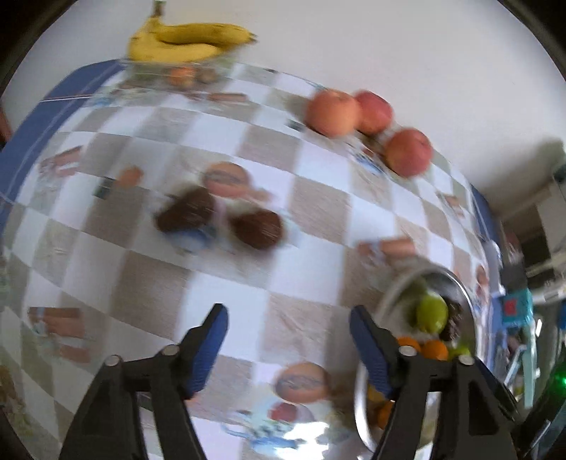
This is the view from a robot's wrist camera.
- closer to camera (the spot at <204, 309> vs the spot at <430, 329>): spot at <204, 309>
- the bowl at <460, 287> z-depth (cm): 21.9
- depth of the spot at <229, 332> (cm): 16.1
- the spot at <201, 352> depth from viewpoint (cm): 7.5
